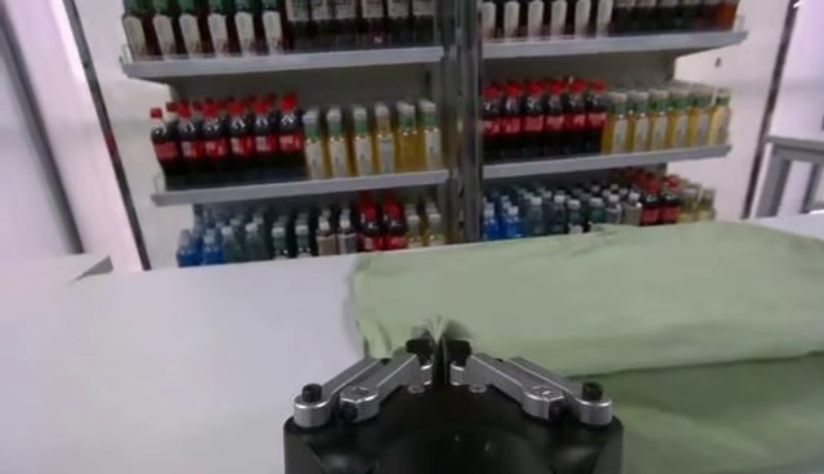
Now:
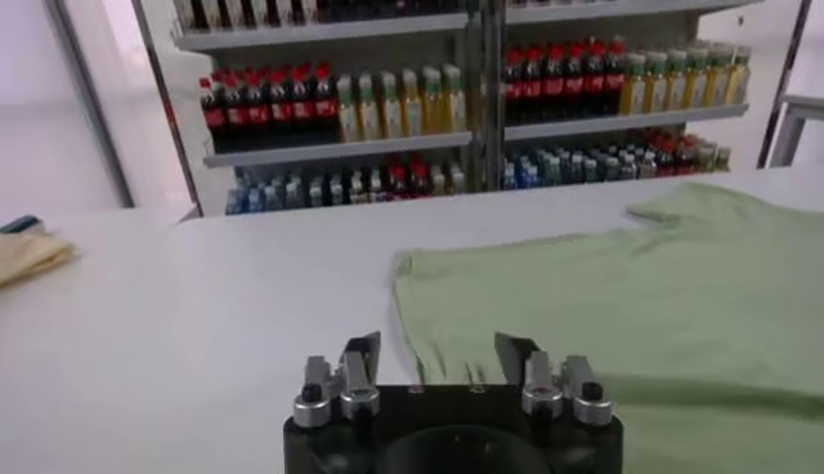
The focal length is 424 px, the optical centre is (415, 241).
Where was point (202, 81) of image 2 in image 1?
[154, 112]
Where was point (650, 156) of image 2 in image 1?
[635, 196]
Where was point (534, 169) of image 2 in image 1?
[515, 209]
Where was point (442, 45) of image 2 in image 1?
[418, 79]
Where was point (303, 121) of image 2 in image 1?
[265, 156]
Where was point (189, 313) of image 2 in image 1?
[20, 435]
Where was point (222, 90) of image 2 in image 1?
[176, 122]
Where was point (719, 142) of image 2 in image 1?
[703, 183]
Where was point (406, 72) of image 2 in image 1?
[378, 106]
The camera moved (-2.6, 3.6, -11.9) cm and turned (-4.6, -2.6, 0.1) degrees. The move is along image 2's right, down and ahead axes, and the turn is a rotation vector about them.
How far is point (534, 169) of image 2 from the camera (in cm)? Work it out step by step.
Same point in image 1: (515, 209)
Lens distortion: small
Without the rotation = (515, 209) rotated by (4.6, 2.6, -0.1) degrees = (537, 174)
Parallax in y = 174 − 169 = 5 px, too small to triangulate
Depth by eye ≈ 151.9 cm
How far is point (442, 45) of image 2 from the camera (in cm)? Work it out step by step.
Same point in image 1: (418, 79)
Lens distortion: small
Without the rotation = (418, 79) rotated by (4.6, 2.6, -0.1) degrees = (437, 38)
Parallax in y = 38 − 45 = -7 px, too small to triangulate
Depth by eye ≈ 159.7 cm
